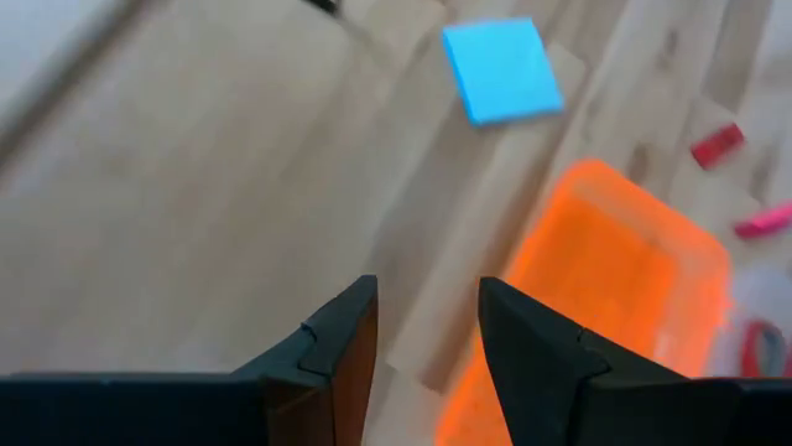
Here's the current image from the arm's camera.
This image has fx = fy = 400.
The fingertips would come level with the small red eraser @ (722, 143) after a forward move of 10 inches.
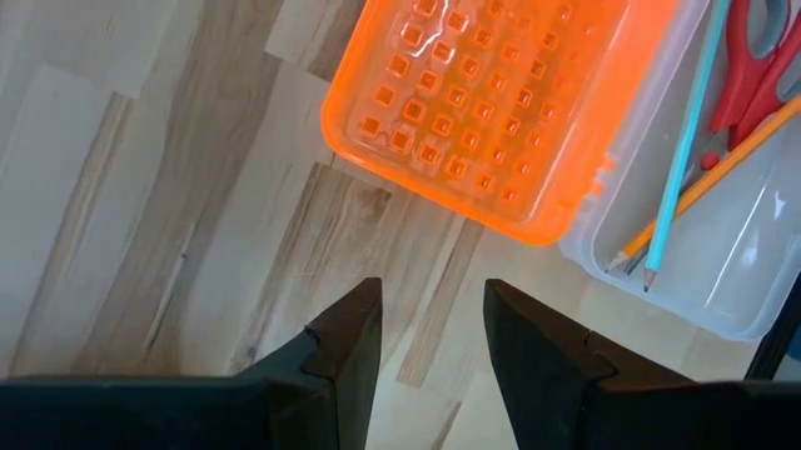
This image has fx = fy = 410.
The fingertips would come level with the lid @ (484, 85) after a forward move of 5 inches.
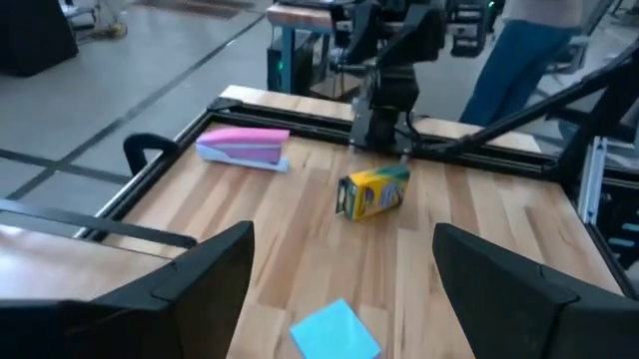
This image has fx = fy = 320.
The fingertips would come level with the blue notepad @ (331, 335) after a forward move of 7 inches.
